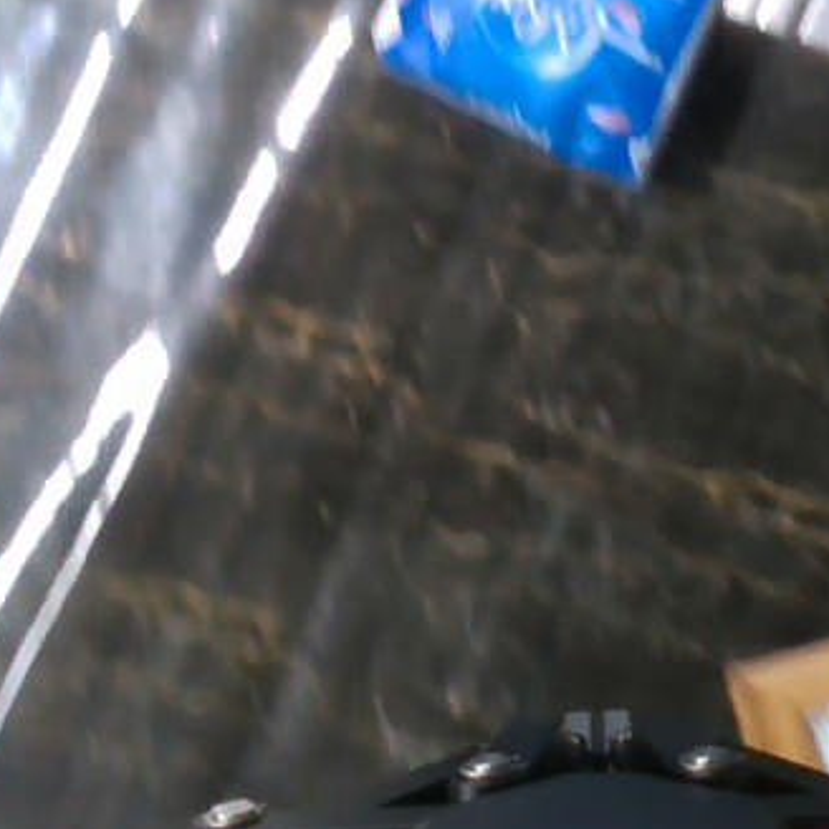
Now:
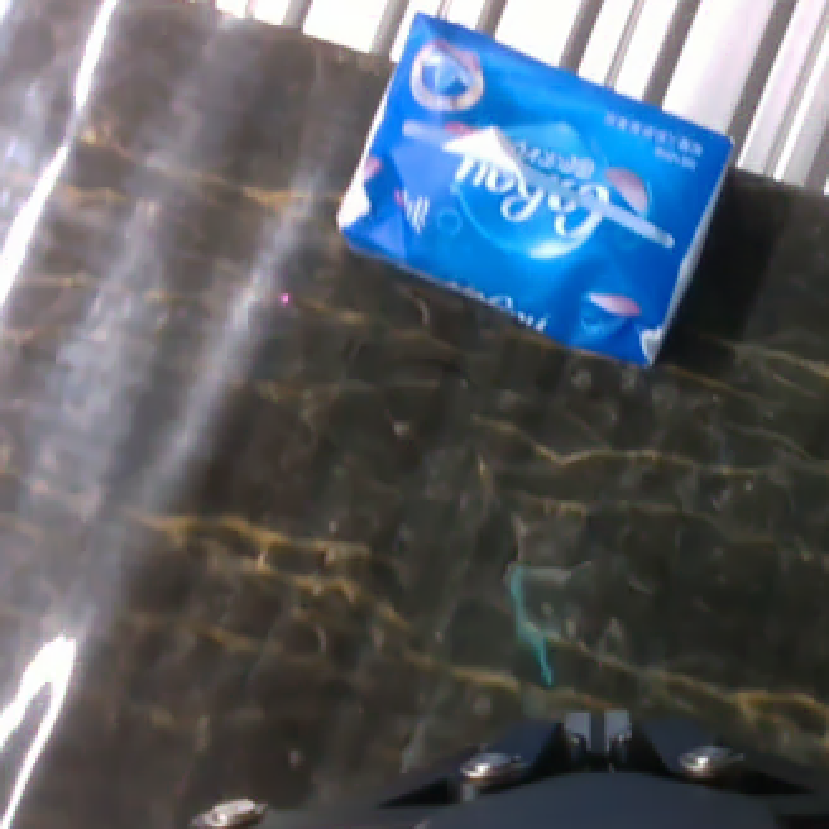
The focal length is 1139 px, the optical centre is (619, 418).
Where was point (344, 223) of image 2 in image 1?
[379, 40]
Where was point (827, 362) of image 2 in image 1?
[795, 188]
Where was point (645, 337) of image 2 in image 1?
[636, 153]
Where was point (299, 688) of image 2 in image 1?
[326, 454]
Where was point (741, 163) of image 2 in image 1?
[728, 5]
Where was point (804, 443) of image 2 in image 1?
[772, 259]
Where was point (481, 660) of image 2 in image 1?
[484, 437]
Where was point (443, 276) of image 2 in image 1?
[461, 89]
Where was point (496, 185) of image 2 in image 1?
[510, 7]
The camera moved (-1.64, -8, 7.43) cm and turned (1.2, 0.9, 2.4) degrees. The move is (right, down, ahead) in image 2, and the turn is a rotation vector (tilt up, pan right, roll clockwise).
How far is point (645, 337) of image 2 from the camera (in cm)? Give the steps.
In image 1: (636, 153)
Lens distortion: small
Without the rotation = (636, 153) rotated by (-1.2, -0.9, -2.4) degrees = (608, 178)
Disparity in y = 178 - 337 = -159 px
Pixels from centre = 178 - 418 = -240 px
Depth = (focal length * move down - pixels from centre * move ahead) / disparity = (1139 * (-8) - (-240) * 7.43) / (-159) = (-9112 - (-1783.2)) / (-159) = -7328.8 / (-159) = 46.1 cm
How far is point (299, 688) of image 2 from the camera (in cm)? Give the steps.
In image 1: (326, 454)
Lens distortion: small
Without the rotation = (326, 454) rotated by (-1.2, -0.9, -2.4) degrees = (309, 491)
Disparity in y = 491 - 688 = -197 px
Pixels from centre = 491 - 418 = 73 px
Depth = (focal length * move down - pixels from centre * move ahead) / disparity = (1139 * (-8) - 73 * 7.43) / (-197) = (-9112 - 542.39) / (-197) = -9654.39 / (-197) = 49.0 cm
